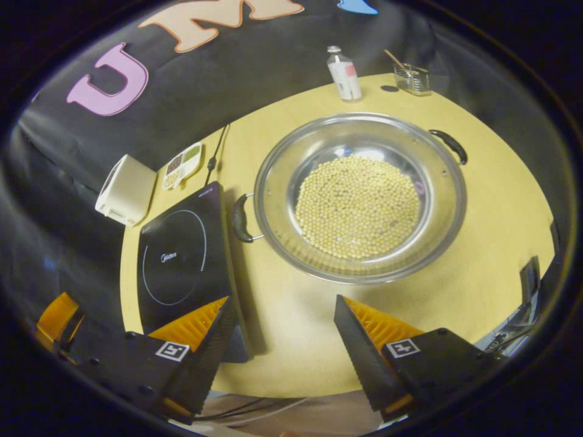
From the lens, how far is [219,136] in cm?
53.5

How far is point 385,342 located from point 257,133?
529mm

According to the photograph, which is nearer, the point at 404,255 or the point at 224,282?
the point at 404,255

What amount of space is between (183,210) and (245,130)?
32.2 centimetres

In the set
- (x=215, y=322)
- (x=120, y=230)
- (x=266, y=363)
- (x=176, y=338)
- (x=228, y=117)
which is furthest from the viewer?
(x=120, y=230)

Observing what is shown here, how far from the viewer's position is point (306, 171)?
32.0 centimetres

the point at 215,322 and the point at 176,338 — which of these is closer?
the point at 176,338

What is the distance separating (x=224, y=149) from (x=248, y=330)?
1.632 ft

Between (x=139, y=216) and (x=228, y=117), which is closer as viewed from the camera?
(x=139, y=216)

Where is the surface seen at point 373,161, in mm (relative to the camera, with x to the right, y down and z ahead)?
(136, -107, 288)

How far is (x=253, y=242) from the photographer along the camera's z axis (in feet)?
1.08

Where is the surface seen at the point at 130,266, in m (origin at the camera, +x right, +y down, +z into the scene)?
(-0.502, 0.169, 0.435)

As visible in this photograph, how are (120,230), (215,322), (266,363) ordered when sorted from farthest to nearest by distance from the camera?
(120,230), (266,363), (215,322)

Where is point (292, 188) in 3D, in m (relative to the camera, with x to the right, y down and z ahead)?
(0.002, -0.056, 0.313)

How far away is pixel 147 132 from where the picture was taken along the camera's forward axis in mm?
444

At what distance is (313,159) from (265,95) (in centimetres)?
38.3

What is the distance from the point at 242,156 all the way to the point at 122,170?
15.98 inches

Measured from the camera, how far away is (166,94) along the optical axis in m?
0.35

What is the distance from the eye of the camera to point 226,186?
414 millimetres

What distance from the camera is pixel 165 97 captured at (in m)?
0.36

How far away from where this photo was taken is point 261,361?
234 mm

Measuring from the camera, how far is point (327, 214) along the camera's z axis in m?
0.29

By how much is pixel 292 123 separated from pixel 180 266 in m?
0.44
